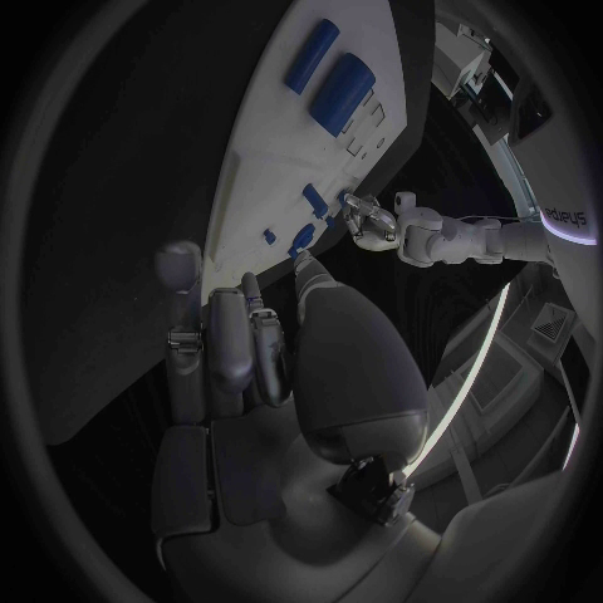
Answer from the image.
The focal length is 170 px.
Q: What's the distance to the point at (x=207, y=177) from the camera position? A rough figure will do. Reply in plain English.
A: About 12 cm.
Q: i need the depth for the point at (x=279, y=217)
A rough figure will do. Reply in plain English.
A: 22 cm from the camera.
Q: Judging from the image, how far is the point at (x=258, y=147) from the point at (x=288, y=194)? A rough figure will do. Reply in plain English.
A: Straight line: 7 cm.
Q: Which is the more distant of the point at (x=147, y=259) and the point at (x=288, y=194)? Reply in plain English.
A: Farther: the point at (x=288, y=194)
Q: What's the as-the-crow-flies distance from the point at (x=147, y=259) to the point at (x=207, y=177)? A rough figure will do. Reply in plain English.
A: Around 8 cm, point to point.
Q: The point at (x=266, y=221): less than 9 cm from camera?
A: no
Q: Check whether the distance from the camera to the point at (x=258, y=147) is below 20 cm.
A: yes
